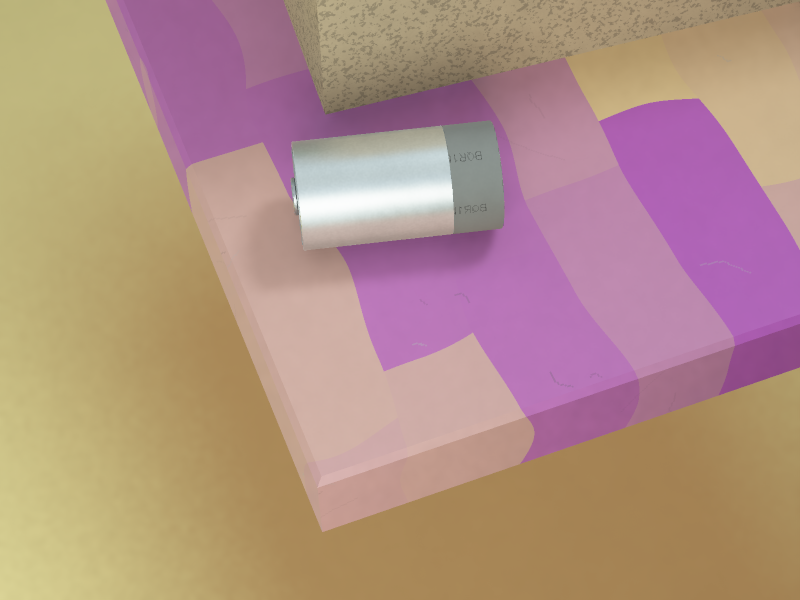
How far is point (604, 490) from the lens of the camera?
4.665ft

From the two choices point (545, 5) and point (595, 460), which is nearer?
point (545, 5)

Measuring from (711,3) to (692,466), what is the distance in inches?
32.71

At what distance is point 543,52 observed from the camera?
24.96 inches

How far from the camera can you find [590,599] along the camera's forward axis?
53.97 inches

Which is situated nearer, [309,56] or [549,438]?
[549,438]

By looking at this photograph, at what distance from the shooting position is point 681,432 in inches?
57.05

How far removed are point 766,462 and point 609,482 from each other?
0.386 ft

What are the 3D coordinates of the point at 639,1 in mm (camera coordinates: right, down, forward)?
(77, -96, 628)

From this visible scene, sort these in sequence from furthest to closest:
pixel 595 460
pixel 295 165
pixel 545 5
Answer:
1. pixel 595 460
2. pixel 545 5
3. pixel 295 165

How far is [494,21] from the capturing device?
24.21 inches

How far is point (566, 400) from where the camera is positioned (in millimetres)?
563

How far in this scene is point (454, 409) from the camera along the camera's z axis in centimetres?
56.1

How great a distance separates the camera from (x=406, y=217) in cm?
57.5

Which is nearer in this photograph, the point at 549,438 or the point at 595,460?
the point at 549,438

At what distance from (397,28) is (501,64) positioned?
0.147 feet

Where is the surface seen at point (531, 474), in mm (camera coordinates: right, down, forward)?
(97, 129, 1431)

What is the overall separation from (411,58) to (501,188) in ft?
0.220

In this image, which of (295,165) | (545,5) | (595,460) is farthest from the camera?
(595,460)

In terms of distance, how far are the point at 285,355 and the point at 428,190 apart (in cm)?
6.4

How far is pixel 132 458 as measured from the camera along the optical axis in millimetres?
1445

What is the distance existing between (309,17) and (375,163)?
0.207 ft

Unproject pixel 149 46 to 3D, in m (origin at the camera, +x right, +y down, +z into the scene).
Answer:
(-0.083, -0.084, 0.645)
